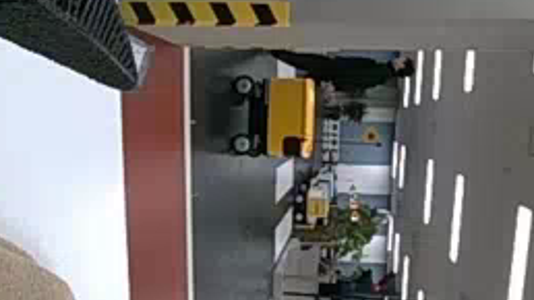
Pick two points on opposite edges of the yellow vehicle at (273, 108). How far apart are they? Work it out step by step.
True size ~ 69.6 cm
Endpoints: (272, 156), (275, 80)
Apparent size = sqrt((275 - 272)**2 + (156 - 80)**2) = 76 px
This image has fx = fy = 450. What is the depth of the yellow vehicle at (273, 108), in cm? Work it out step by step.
Distance = focal length * true size / apparent size = 450 * 69.6 / 76 = 412.1 cm
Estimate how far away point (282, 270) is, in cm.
720.1
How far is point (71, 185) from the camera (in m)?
0.490
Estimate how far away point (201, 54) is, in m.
3.347
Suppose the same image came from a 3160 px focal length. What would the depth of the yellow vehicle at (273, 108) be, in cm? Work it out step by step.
Distance = focal length * true size / apparent size = 3160 * 69.6 / 76 = 2893.9 cm
